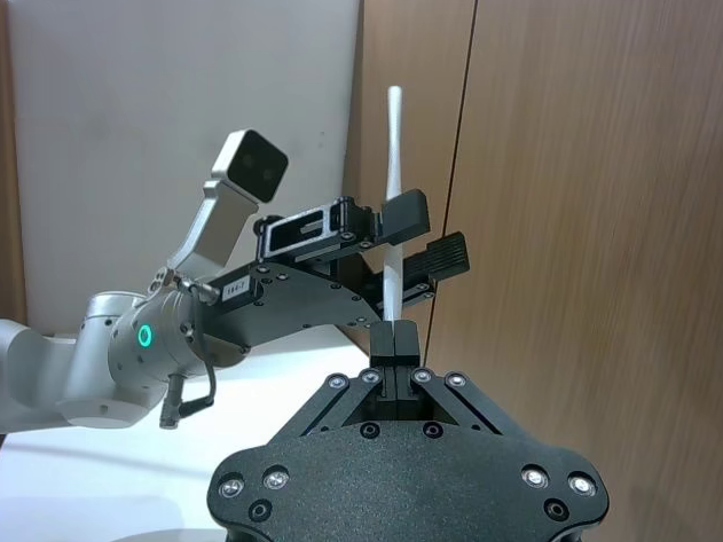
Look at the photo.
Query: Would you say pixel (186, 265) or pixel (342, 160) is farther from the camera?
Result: pixel (342, 160)
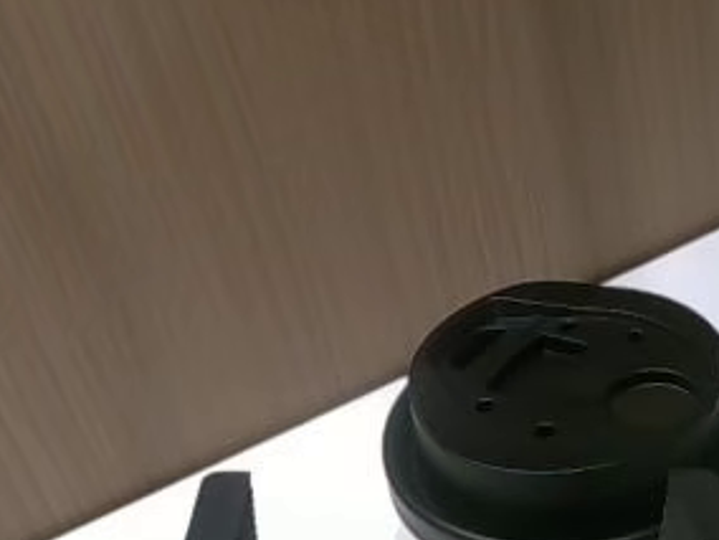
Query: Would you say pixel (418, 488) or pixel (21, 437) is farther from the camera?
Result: pixel (21, 437)
